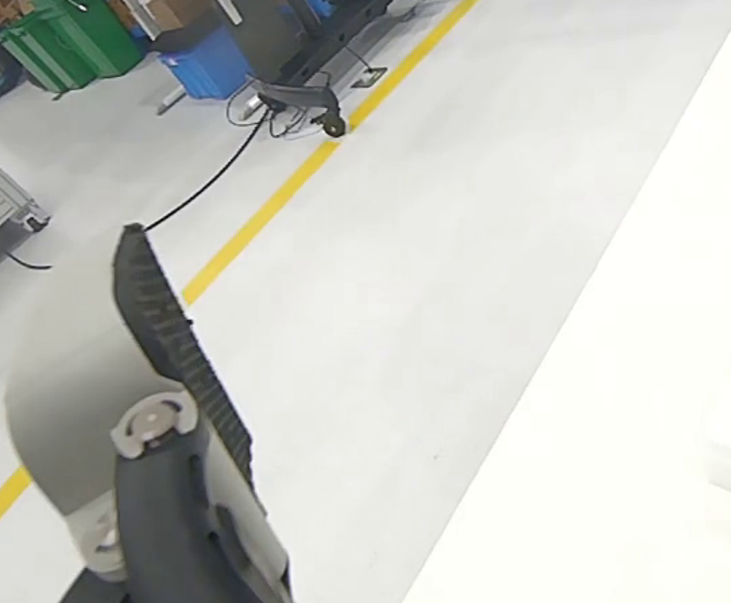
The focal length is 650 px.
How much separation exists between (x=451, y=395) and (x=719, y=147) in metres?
0.845

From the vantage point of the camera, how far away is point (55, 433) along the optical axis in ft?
0.319

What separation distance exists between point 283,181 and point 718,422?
1.967 m

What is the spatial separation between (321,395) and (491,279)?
1.415 feet

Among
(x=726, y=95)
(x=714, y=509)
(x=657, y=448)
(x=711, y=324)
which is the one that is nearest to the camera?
(x=714, y=509)

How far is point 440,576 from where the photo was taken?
35.6 cm

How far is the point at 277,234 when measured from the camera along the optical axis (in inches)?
76.84

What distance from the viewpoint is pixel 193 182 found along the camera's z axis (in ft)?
8.164

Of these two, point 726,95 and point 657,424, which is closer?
point 657,424

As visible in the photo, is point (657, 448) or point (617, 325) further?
point (617, 325)

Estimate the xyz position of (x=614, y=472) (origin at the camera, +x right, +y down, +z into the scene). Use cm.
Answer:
(13.4, 9.5, 34.0)

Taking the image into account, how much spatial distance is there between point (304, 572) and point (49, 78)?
4.287m

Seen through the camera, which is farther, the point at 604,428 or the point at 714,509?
the point at 604,428

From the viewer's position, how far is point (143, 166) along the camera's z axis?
2838mm

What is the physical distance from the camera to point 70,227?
2.757 m

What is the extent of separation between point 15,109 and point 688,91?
453.9 centimetres

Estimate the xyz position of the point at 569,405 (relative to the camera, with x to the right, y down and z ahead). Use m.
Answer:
(0.122, 0.064, 0.381)

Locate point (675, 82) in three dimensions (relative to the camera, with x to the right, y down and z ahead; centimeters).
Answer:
(78.6, -56.4, 151.1)

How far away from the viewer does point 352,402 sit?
1.363m

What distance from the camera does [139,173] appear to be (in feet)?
9.257

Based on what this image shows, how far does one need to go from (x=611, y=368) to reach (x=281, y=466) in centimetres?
105.3

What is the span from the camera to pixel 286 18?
2.389 meters

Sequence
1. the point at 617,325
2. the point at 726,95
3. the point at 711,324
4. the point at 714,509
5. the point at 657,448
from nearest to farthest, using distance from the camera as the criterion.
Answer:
the point at 714,509
the point at 657,448
the point at 711,324
the point at 617,325
the point at 726,95
